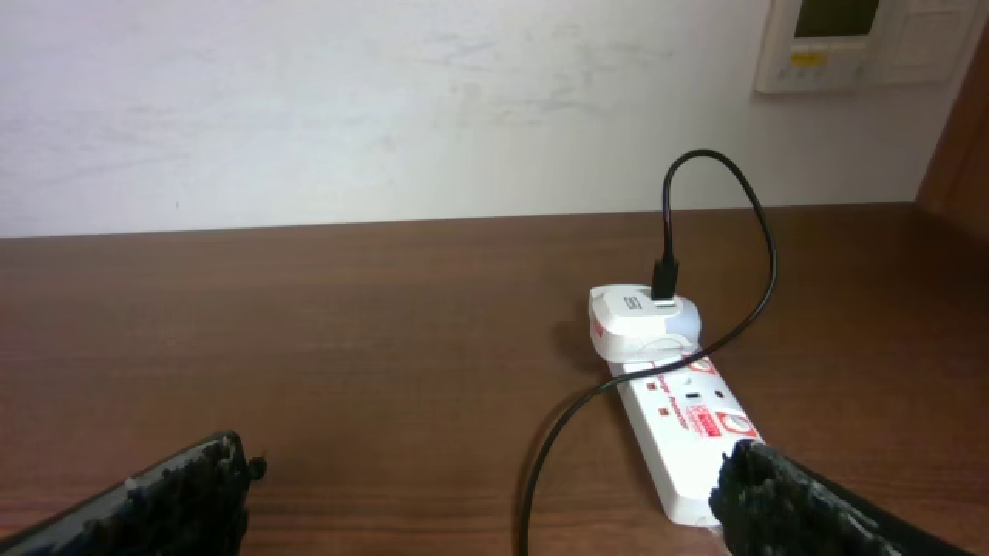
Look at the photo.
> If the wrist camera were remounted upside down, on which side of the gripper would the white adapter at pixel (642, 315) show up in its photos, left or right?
left
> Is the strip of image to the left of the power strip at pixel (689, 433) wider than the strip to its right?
yes
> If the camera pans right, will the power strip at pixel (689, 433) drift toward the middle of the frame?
yes
